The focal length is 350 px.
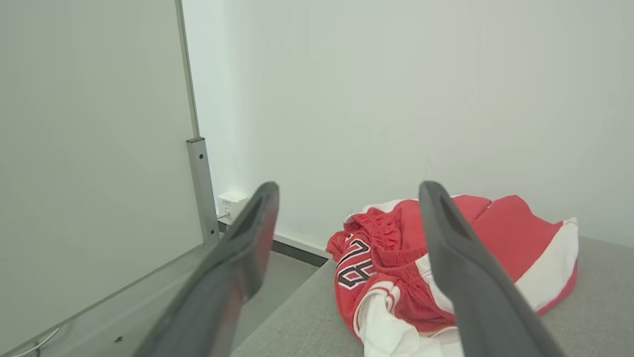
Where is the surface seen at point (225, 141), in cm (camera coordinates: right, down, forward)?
(-26.7, -10.8, 104.9)

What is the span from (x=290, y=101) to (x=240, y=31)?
0.235m

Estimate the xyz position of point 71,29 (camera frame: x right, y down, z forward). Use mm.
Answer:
(-464, -282, 679)

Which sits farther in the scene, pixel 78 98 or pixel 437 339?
pixel 78 98

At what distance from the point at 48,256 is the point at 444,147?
0.828 meters

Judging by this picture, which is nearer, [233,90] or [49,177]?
[49,177]

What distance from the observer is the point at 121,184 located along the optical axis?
2.653 feet

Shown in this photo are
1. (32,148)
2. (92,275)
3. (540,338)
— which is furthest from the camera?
(92,275)

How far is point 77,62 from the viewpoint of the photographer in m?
0.697

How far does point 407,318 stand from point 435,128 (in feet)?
1.601

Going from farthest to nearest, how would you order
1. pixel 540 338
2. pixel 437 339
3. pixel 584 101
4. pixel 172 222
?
1. pixel 172 222
2. pixel 584 101
3. pixel 437 339
4. pixel 540 338

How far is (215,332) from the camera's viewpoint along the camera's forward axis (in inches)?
2.67

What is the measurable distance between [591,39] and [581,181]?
0.798 feet

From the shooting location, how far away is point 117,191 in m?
0.803

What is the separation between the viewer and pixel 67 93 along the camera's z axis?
0.693m

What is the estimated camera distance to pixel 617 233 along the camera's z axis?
0.570 meters

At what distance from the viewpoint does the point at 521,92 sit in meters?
0.604

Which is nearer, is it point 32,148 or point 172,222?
point 32,148

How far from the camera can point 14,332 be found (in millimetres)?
673

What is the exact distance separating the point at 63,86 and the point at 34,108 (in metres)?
0.067

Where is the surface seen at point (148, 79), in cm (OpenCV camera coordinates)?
(-38.3, -22.7, 82.0)

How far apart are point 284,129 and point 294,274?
0.403 m

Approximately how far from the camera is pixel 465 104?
26.22 inches
